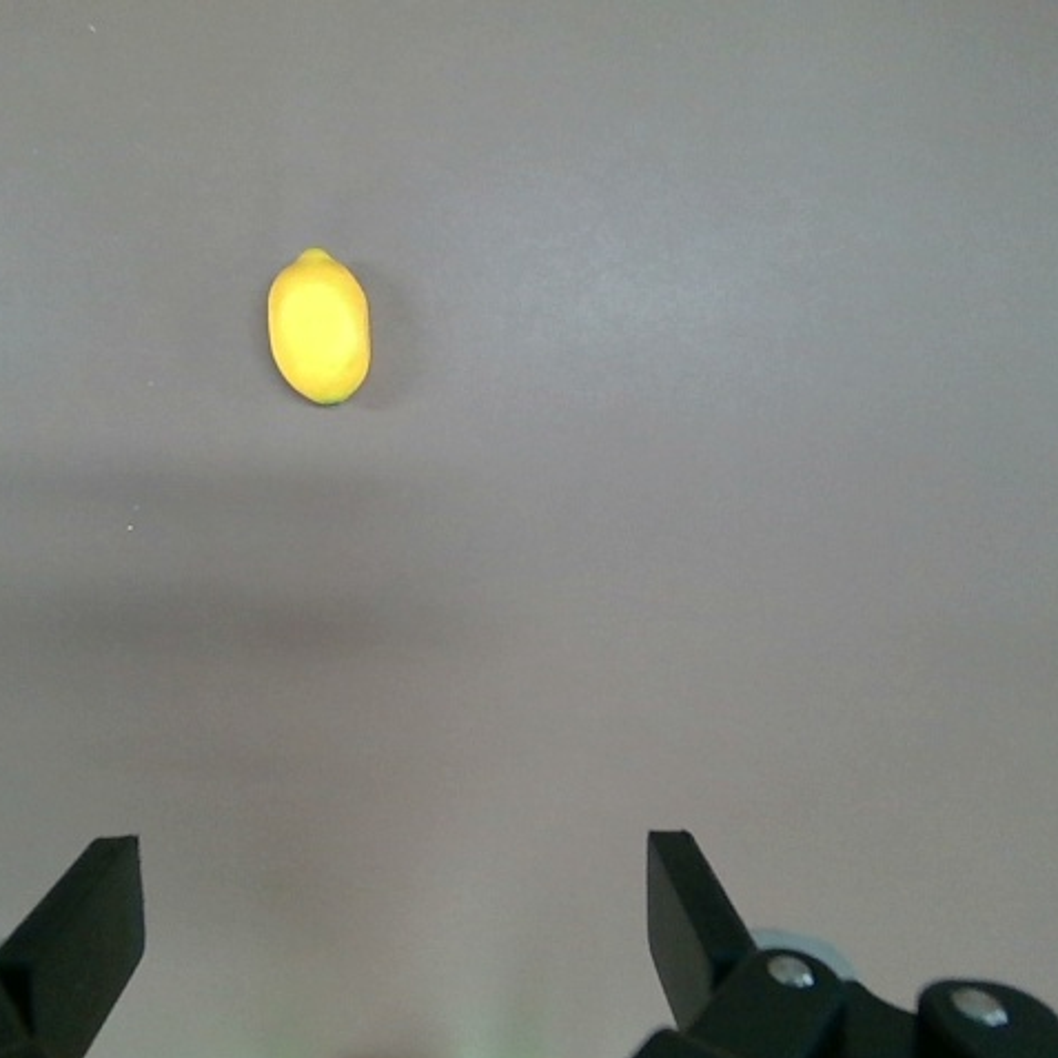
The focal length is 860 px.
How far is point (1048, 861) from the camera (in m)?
0.619
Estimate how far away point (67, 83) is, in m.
0.523
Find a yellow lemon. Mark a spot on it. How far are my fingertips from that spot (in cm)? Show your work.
Where the fingertips would meet: at (394, 848), depth: about 16.4 cm
Yellow lemon: at (320, 327), depth: about 49.3 cm
Forward = object depth - fingertip depth = 49.3 - 16.4 = 32.9 cm
Right of the fingertips: about -6.4 cm
Down from the fingertips: about -18.0 cm
Straight-line distance = sqrt(forward^2 + right^2 + down^2) = sqrt(32.9^2 + (-6.4)^2 + (-18.0)^2) = 38.0 cm
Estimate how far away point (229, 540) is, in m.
0.577
